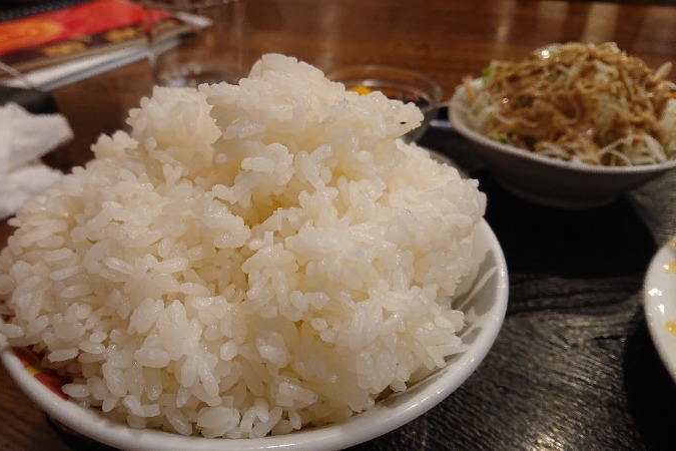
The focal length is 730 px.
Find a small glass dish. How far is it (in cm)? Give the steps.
Pixel: (396, 89)
Edges: (330, 70), (439, 107)
Apparent span = √((439 - 330)² + (107 - 70)²) = 115 px
Physical span ≈ 6.5 cm
Depth = focal length × physical span / apparent span = 730 × 6.5 / 115 = 41.3 cm
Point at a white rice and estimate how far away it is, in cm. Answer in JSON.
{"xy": [242, 259], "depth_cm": 21.8}
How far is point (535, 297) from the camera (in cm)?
29.3
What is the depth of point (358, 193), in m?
0.220
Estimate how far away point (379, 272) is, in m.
0.210
